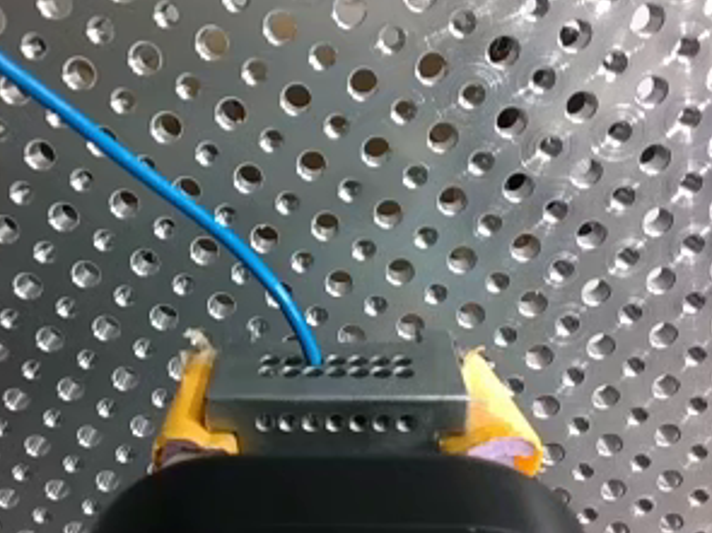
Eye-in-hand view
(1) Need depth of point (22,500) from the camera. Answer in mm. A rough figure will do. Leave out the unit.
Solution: 268
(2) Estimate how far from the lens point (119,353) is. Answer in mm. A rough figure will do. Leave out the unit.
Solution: 245
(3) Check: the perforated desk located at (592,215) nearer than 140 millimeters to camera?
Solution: no
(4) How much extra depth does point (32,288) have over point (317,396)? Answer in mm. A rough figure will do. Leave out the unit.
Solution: 124
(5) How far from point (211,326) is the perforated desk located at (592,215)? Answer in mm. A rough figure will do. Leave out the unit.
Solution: 127
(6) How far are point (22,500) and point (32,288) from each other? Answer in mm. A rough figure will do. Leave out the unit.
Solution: 88
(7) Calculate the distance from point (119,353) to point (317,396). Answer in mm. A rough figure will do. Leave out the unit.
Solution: 150
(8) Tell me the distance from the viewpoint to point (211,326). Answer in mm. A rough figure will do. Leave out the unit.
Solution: 241
